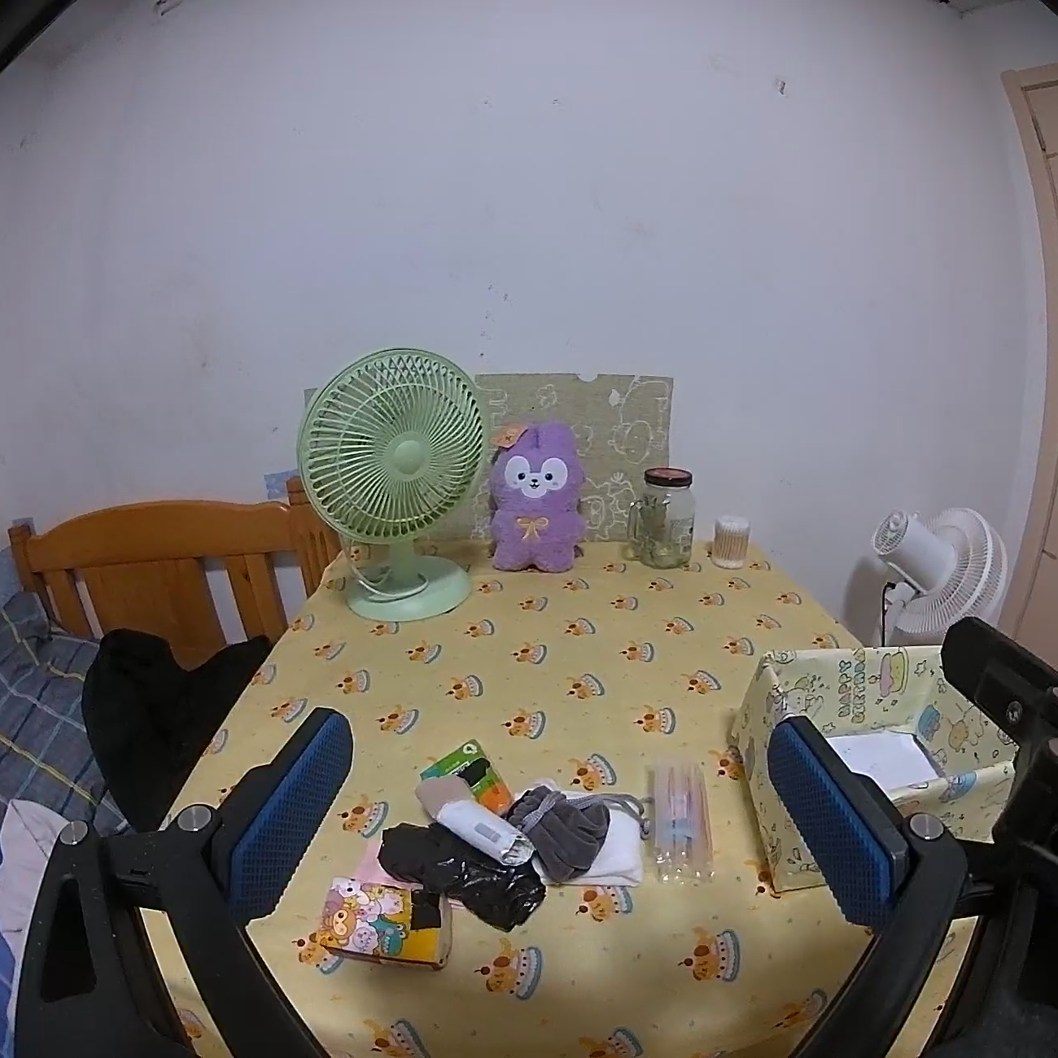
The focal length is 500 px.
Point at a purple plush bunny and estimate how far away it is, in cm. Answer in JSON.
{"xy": [536, 499], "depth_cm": 70.4}
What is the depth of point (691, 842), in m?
0.287
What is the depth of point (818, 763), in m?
0.087
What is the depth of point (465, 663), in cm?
51.7
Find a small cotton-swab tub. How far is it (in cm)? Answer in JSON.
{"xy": [732, 540], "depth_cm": 73.2}
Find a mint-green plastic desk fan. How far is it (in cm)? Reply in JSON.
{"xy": [391, 481], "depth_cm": 49.0}
